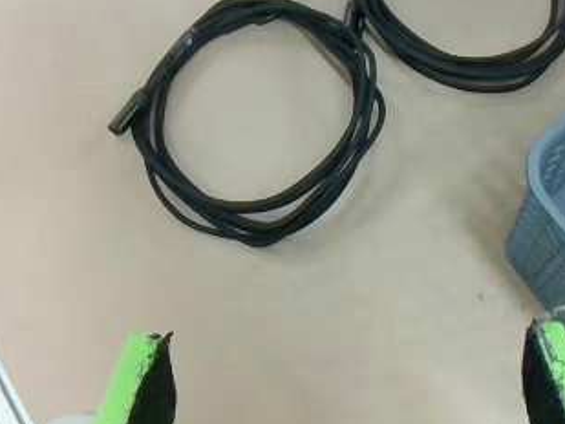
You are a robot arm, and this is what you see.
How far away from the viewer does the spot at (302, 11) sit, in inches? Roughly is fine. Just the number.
17
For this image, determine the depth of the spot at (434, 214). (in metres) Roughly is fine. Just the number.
0.40
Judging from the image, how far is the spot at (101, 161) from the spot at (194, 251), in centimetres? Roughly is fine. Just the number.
9
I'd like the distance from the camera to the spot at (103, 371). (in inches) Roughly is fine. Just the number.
16
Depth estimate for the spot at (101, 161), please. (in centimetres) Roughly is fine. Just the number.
44
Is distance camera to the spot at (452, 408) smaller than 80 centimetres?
yes
